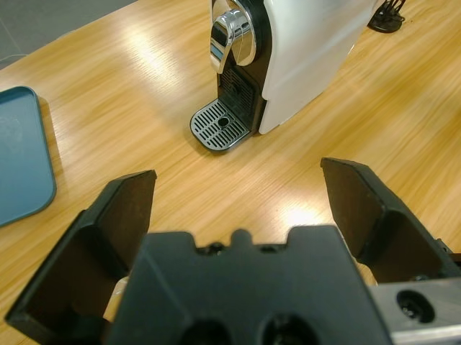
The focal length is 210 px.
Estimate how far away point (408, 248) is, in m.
0.070
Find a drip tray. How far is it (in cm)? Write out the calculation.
Position in the image: (215, 125)
Opposite edges: (199, 110), (233, 144)
Size in pixels = √((233 − 199)² + (144 − 110)²) = 48 px
Physical size ≈ 8.3 cm
Distance from the camera = focal length × physical size ÷ size in pixels = 210 × 8.3 ÷ 48 = 36.3 cm
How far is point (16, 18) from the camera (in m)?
1.344
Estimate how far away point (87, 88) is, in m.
0.385
